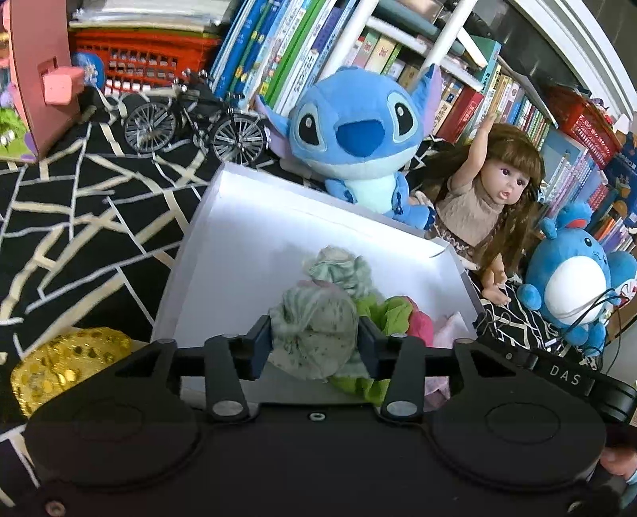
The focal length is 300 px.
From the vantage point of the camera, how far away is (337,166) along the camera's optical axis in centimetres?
29.9

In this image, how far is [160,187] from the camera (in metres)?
0.262

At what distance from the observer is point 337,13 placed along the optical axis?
287 mm

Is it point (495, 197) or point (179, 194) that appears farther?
point (495, 197)

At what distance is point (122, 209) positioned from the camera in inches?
8.68

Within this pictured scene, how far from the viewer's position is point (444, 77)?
35.8 centimetres

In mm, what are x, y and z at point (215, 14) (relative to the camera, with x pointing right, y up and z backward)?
(-110, 259, -235)

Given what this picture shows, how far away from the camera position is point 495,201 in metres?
0.349

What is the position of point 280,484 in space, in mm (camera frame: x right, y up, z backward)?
(-6, -40, -39)

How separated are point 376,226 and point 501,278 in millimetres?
206

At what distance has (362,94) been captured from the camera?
0.854 ft

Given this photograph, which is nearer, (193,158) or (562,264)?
(193,158)

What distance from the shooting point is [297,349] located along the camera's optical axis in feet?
0.503

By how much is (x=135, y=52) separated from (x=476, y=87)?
47.0 centimetres

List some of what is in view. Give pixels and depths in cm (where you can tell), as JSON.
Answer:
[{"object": "pale pink cloth", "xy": [449, 324]}, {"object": "white box", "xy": [254, 246], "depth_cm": 25.6}, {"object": "blue round plush", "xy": [573, 286]}, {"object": "model bicycle", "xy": [194, 119], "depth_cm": 30.7}, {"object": "blue Stitch plush", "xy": [358, 135], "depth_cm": 27.0}, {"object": "doll", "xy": [490, 198], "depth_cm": 35.3}]

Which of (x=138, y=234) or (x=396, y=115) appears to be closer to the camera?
(x=138, y=234)

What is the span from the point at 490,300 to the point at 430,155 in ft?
0.771

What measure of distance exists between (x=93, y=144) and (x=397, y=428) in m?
0.387
